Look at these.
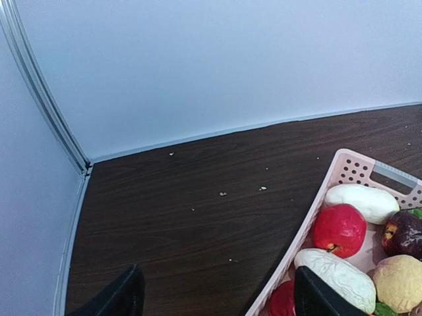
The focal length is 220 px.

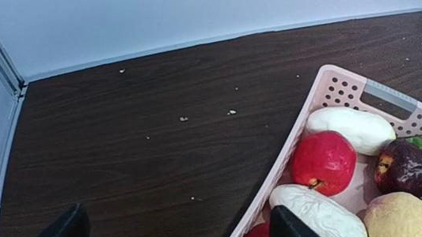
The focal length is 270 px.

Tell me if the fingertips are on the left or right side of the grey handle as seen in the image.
Left
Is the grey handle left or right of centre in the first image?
Right
